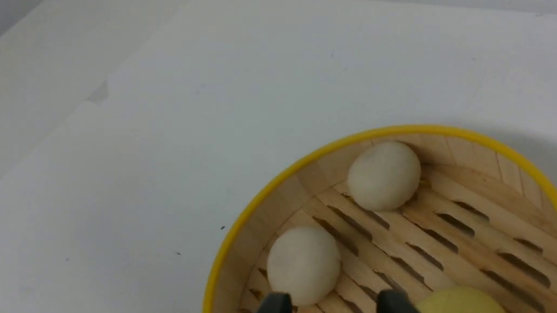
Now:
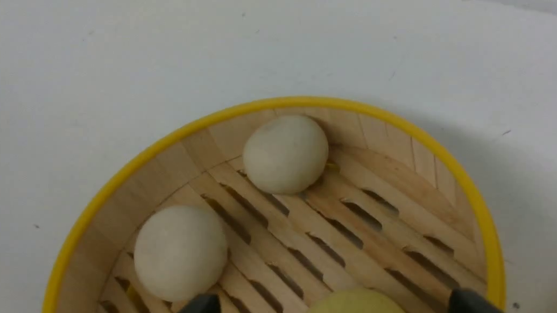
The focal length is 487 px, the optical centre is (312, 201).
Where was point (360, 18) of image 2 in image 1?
[439, 45]
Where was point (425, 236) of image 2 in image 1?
[515, 239]
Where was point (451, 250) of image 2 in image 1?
[540, 250]
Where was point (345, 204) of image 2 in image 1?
[439, 215]
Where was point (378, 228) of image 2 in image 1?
[470, 234]
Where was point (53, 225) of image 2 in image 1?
[193, 250]
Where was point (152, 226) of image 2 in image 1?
[279, 244]
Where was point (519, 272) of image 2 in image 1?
out of view
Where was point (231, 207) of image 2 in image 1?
[339, 225]
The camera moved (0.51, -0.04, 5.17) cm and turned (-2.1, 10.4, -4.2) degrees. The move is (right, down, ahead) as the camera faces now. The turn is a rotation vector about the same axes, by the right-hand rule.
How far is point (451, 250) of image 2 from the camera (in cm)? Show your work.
In image 1: (540, 250)
Lens distortion: small
With the camera's turn undone = (540, 250) rotated by (2.1, -10.4, 4.2) degrees = (436, 242)
Disparity in x = 436 − 451 = -15 px
Pixels from centre = 436 − 312 = 124 px
Depth = (focal length × move right − pixels from centre × move ahead) ÷ disparity = (487 × 0.51 − 124 × 5.17) ÷ (-15) = (248.37 − 641.08) ÷ (-15) = -392.71 ÷ (-15) = 26.2 cm
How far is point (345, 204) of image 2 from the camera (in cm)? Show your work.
In image 1: (439, 215)
Lens distortion: small
With the camera's turn undone = (439, 215) rotated by (2.1, -10.4, 4.2) degrees = (347, 203)
Disparity in x = 347 − 345 = 2 px, too small to triangulate
Depth ≈ 29.7 cm
